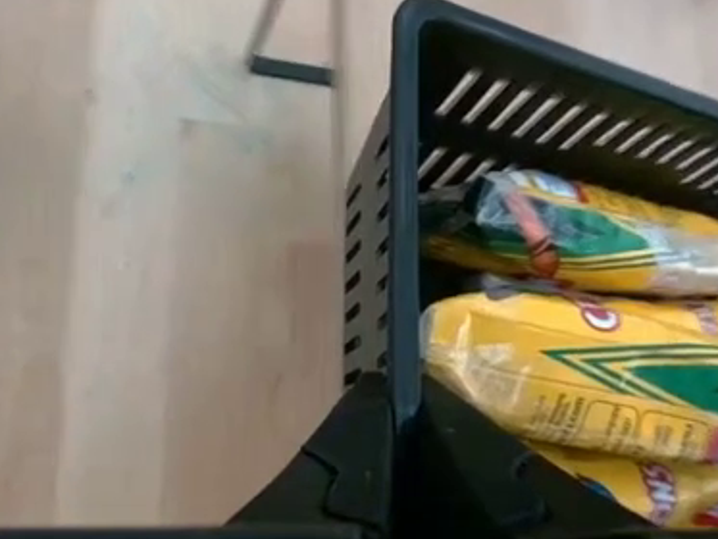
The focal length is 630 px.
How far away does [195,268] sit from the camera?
1.056ft

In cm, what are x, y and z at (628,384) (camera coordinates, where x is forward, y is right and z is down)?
(13.3, 5.7, 2.4)

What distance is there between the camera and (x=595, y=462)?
0.135 m

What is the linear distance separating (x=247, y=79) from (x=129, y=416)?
0.197 meters

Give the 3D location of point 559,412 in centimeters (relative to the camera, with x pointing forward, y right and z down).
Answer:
(12.7, 4.0, 2.9)

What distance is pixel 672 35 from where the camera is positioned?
274mm

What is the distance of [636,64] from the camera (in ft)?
0.854

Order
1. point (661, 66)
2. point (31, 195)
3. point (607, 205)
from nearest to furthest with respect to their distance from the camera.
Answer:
point (607, 205) < point (661, 66) < point (31, 195)

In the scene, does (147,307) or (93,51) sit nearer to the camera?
(147,307)

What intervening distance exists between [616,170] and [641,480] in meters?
0.080

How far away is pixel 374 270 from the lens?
0.121 meters

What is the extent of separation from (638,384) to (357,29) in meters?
0.146

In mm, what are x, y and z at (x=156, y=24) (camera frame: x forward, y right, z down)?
(349, -113, -137)

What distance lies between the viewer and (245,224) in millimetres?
338

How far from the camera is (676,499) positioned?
138mm

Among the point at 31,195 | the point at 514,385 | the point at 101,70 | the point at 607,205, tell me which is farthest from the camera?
the point at 101,70

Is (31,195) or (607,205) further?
(31,195)

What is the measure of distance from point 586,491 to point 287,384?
268 millimetres

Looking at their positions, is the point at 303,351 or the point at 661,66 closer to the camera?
the point at 661,66

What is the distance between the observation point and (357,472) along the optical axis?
69 mm

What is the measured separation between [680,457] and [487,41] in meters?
0.098

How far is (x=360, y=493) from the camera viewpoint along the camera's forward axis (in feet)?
0.209
